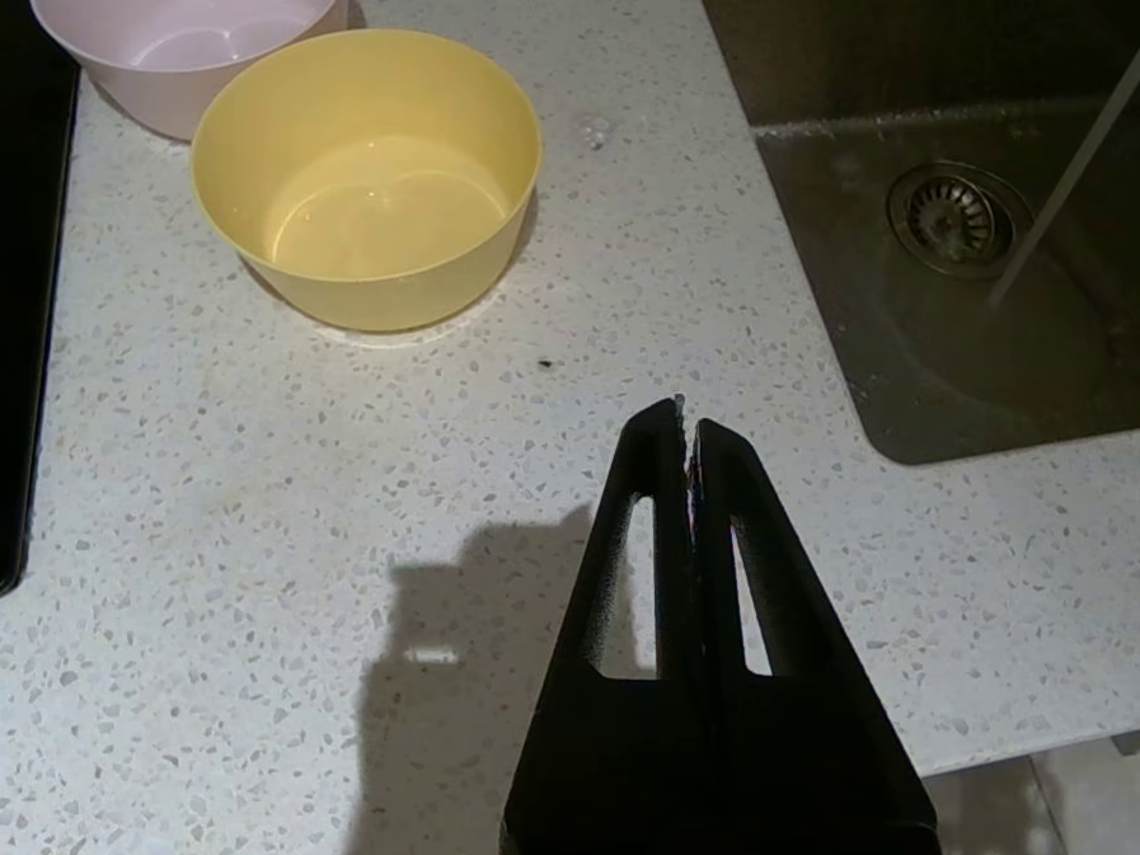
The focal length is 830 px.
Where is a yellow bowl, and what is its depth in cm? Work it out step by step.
Location: (370, 178)
Endpoints: (267, 58), (493, 284)
Size in the image = sqrt((493 - 267)^2 + (284 - 58)^2) = 320 px
True size: about 12.1 cm
Depth = focal length * true size / size in the image = 830 * 12.1 / 320 = 31.4 cm
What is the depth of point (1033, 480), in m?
0.298
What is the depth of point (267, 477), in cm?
28.3
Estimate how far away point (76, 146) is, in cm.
34.1
